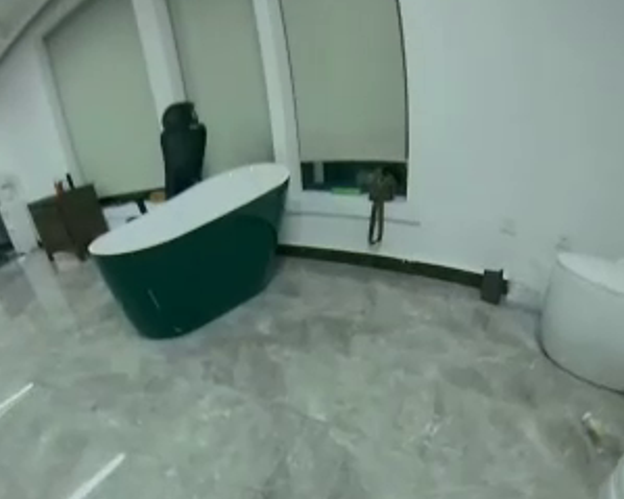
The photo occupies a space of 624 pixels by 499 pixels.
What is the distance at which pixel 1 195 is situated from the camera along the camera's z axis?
319.7cm

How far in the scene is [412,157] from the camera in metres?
1.960

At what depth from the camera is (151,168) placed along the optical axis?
2701mm

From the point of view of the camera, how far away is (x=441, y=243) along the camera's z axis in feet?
6.649

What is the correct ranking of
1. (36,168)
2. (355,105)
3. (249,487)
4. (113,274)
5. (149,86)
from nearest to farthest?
(249,487)
(113,274)
(355,105)
(149,86)
(36,168)

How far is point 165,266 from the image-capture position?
48.30 inches

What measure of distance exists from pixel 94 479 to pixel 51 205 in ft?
9.402

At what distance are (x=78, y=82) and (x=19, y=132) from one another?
1.305 m

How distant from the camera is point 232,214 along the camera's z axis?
146.3cm

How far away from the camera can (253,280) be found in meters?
1.742

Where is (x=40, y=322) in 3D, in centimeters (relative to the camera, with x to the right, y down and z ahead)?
(-177.5, 37.8, 153.8)

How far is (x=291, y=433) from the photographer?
0.893m

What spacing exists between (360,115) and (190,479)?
2172mm

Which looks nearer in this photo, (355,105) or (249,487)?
(249,487)

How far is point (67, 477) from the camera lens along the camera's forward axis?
1.950ft

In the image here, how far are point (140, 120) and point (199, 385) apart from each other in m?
2.489

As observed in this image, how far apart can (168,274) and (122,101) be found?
223.6cm

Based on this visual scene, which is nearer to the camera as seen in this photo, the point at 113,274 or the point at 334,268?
the point at 113,274

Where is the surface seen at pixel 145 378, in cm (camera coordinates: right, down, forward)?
(-67.6, 51.6, 108.8)

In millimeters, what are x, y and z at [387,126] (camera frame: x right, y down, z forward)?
(479, -763, 2095)

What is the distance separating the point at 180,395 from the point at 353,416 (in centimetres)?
64.4

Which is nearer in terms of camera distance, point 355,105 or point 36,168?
point 355,105

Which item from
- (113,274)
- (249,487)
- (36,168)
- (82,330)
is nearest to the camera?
(249,487)
